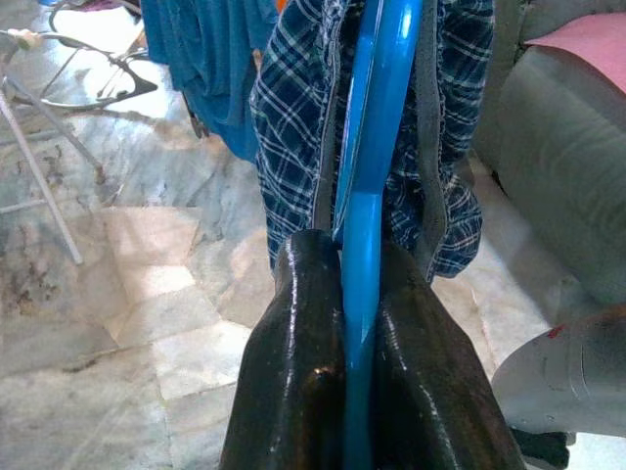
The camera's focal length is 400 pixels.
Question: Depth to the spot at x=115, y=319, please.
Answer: about 0.992 meters

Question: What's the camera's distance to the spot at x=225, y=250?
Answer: about 1.096 meters

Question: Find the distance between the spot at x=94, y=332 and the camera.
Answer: about 0.977 meters

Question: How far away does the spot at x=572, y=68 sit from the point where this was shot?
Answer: about 0.730 meters

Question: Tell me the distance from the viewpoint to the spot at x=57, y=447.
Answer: about 0.829 meters

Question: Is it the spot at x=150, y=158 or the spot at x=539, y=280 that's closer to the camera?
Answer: the spot at x=539, y=280

